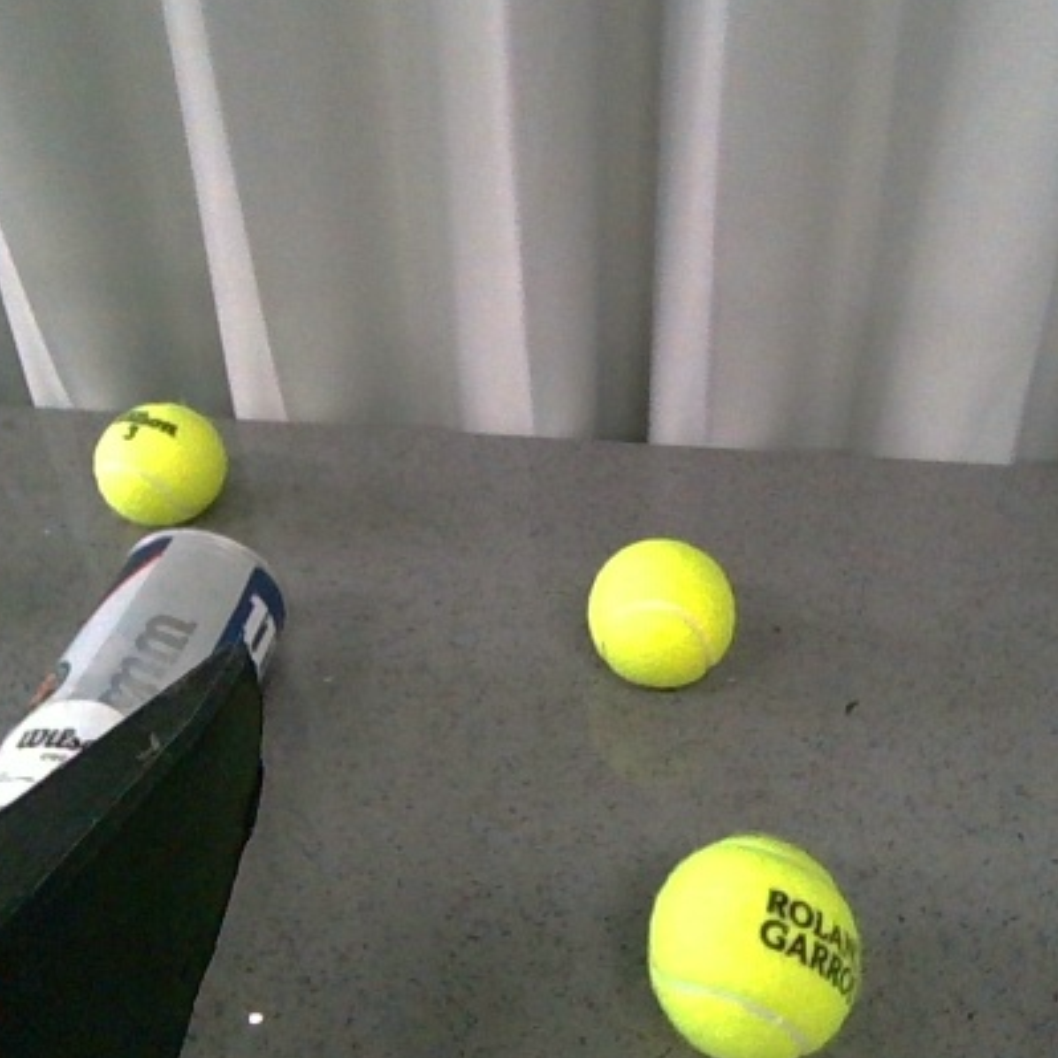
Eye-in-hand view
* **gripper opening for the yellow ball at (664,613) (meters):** 0.067
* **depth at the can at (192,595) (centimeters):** 44.4
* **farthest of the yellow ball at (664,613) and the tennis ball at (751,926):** yellow ball
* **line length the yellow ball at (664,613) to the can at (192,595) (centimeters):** 20.1
